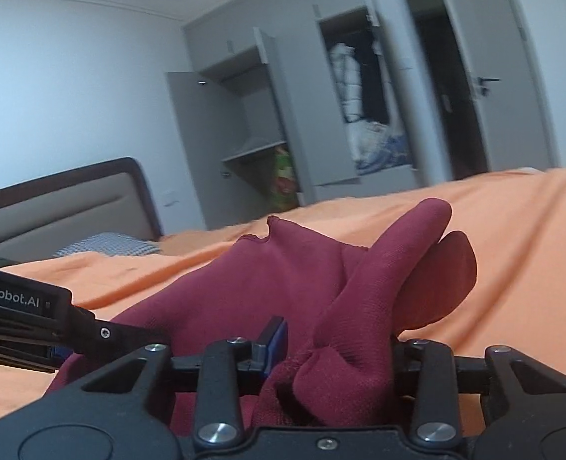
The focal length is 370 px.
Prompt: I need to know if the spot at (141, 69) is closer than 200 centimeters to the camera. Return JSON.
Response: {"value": false}

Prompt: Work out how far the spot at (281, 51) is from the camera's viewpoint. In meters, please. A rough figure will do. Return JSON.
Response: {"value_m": 2.95}

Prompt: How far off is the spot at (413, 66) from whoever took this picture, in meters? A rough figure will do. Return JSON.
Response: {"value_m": 2.57}

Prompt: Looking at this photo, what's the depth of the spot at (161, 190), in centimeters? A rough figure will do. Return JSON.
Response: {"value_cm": 286}

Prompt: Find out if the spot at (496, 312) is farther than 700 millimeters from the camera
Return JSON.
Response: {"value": false}

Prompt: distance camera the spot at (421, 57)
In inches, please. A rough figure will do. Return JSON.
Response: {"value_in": 100}

